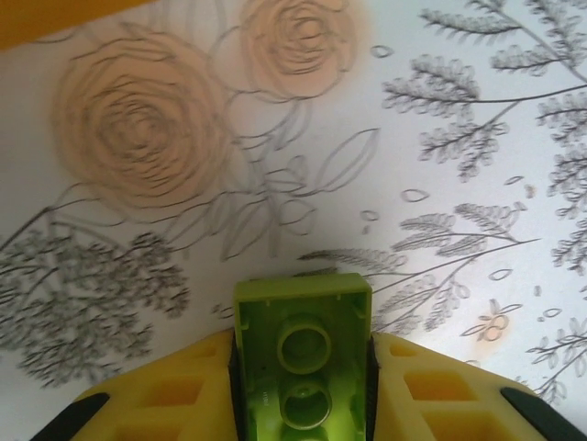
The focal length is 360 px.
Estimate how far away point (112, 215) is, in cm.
8.5
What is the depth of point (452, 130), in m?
0.093
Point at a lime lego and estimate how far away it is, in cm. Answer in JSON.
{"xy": [303, 312], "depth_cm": 8.8}
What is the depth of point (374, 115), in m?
0.089
